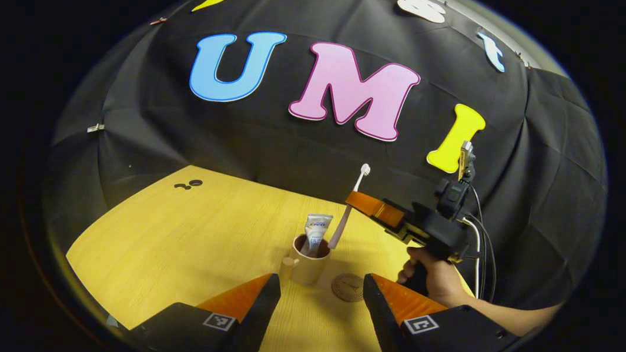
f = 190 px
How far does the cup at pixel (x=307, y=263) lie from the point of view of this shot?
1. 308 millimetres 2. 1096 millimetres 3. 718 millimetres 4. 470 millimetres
1
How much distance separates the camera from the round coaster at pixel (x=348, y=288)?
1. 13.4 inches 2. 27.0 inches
1
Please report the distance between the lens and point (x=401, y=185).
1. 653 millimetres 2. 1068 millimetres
1
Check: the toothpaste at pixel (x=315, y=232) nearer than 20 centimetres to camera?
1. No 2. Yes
1
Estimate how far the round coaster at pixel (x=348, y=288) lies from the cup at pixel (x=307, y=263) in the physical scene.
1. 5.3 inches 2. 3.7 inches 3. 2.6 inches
1
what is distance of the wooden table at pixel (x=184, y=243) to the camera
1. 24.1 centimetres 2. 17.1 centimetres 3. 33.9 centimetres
3
